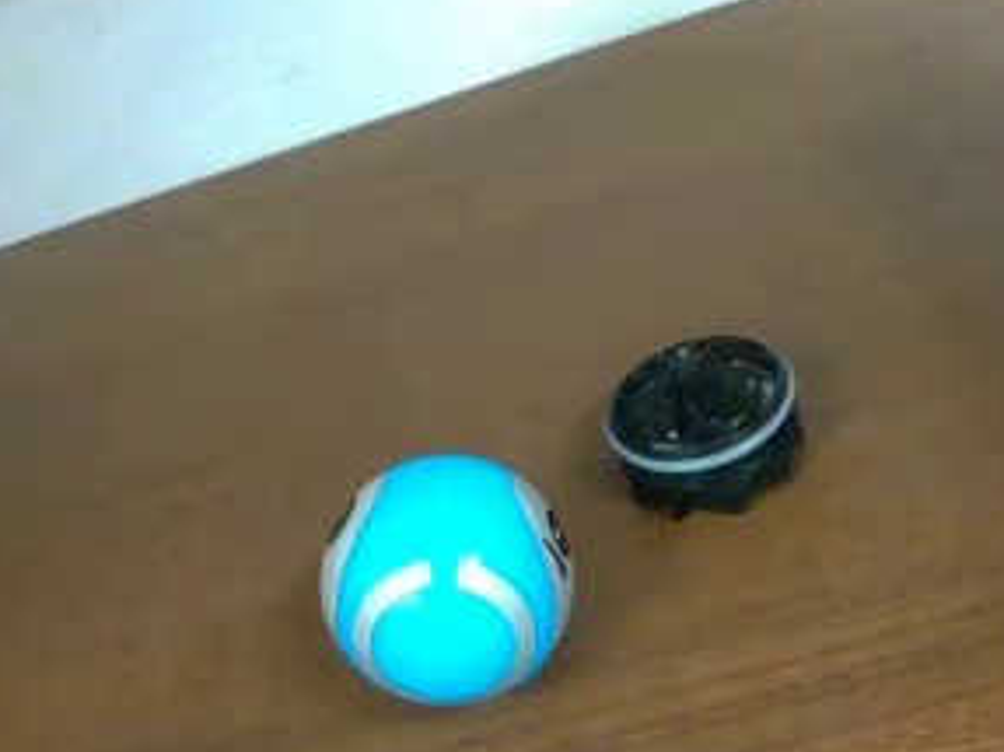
> Before I do anything, I need to know how wide the blue ball is. (Unit: centimetres) Answer in JSON.
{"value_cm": 5.7}
> How far does the blue ball lie from the point of view of this shot (centimetres)? Answer in JSON.
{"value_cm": 25.0}
